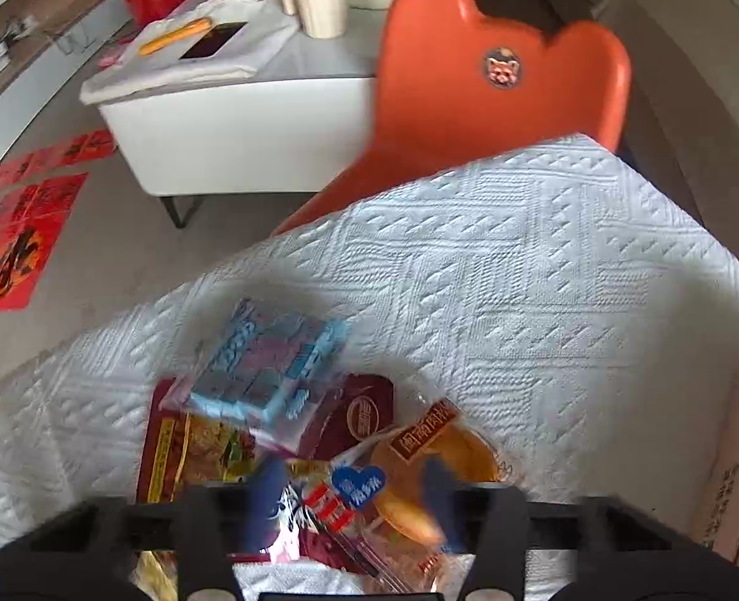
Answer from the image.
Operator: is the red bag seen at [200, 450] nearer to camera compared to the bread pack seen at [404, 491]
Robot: no
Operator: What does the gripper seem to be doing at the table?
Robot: Picking up packaged food
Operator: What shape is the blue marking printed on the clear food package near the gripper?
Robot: A heart
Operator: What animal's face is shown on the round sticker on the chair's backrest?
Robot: A red panda
